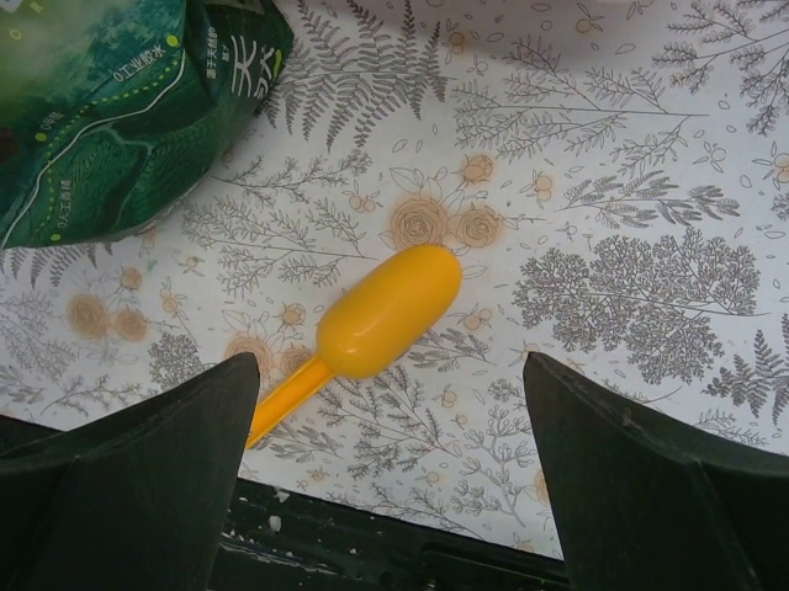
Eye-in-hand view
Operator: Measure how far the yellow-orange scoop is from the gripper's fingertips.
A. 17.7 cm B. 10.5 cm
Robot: A
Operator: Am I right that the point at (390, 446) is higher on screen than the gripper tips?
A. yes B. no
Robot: B
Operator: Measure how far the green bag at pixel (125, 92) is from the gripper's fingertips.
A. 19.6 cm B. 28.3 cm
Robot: A
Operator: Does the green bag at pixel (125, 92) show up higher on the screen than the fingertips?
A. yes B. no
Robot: A
